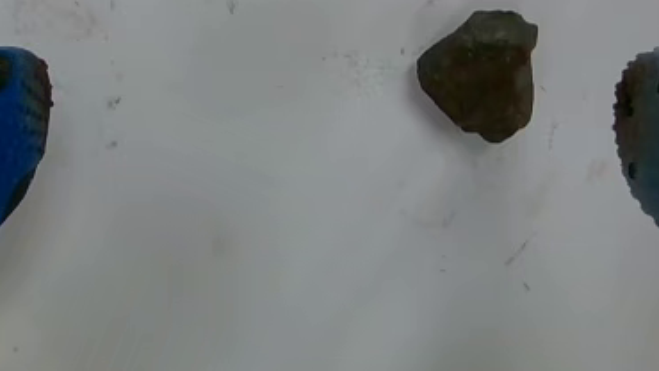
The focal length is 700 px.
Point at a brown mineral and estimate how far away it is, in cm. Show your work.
Location: (481, 74)
Edge pixels: (472, 133), (479, 10)
Size in the image = sqrt((479 - 472)^2 + (133 - 10)^2) = 123 px
True size: about 2.6 cm
Depth = focal length * true size / size in the image = 700 * 2.6 / 123 = 14.8 cm
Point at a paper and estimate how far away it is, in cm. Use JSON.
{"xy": [287, 359], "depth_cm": 16.6}
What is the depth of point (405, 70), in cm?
15.9
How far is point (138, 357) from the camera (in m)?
0.164
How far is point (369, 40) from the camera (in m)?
0.158
